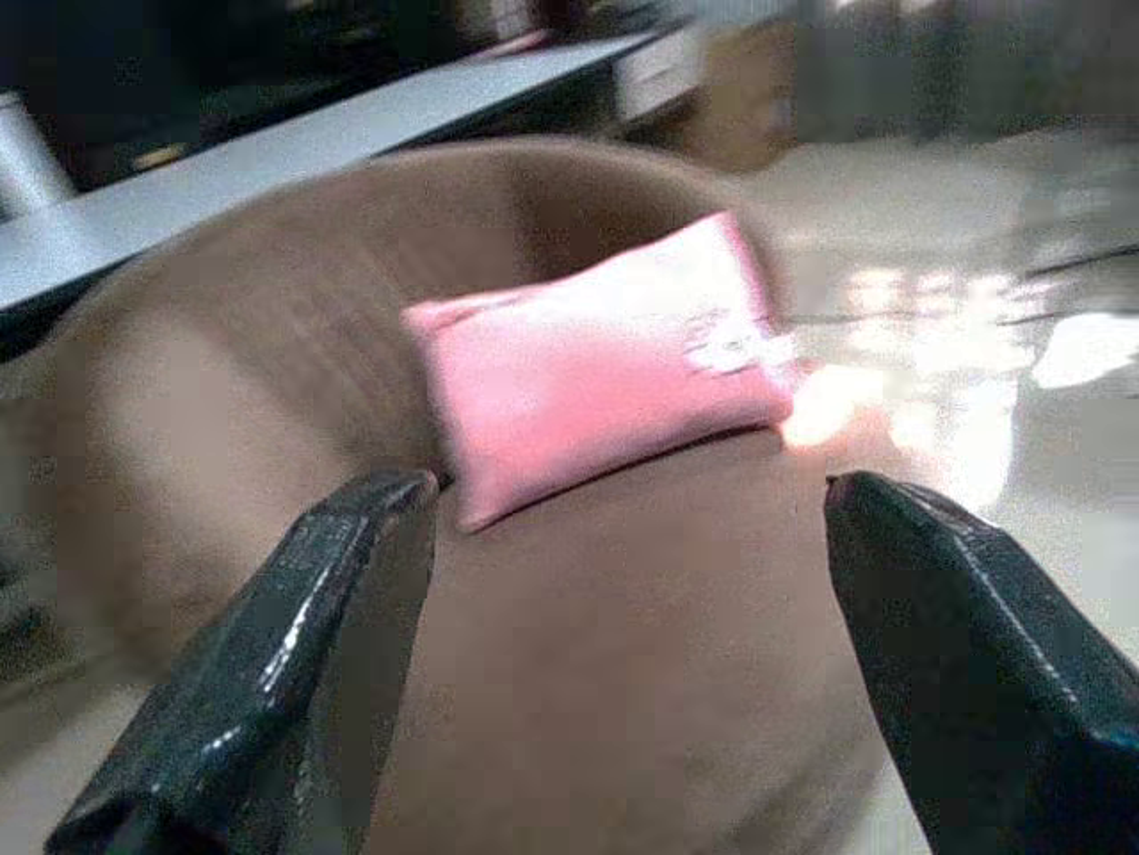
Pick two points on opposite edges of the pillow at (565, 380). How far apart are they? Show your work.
Physical span ≈ 35.0 cm
Edge pixels: (441, 418), (764, 321)
Apparent span = √((764 - 441)² + (418 - 321)²) = 337 px
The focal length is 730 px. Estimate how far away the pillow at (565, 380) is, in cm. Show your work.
Depth = focal length × physical span / apparent span = 730 × 35.0 / 337 = 75.8 cm
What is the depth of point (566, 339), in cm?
73.8
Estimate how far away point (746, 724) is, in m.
0.520
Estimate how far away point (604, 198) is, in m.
0.884
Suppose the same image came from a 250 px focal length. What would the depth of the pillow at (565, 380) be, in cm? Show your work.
Depth = focal length × physical span / apparent span = 250 × 35.0 / 337 = 26.0 cm
